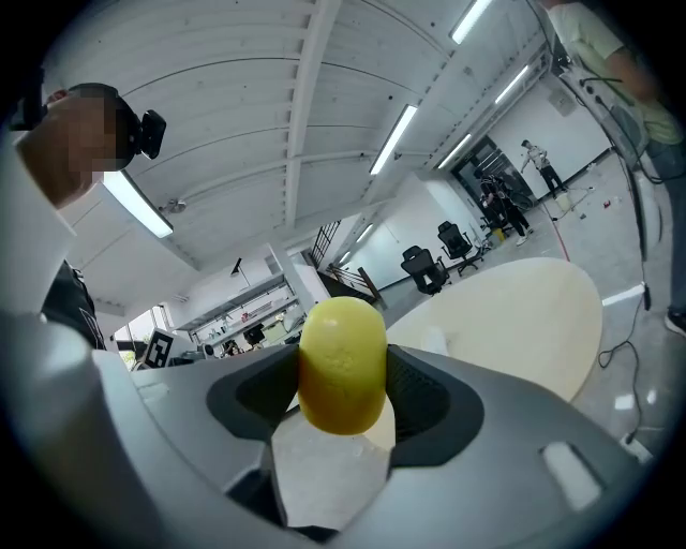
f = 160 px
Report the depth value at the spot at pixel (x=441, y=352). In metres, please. 0.420 metres
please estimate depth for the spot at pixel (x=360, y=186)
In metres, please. 3.499 metres
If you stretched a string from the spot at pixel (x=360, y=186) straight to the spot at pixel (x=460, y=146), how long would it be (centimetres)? 282.8 centimetres
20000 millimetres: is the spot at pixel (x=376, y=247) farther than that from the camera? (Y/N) N
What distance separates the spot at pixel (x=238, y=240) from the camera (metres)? 2.758 metres
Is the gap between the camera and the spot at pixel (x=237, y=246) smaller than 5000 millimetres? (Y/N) Y
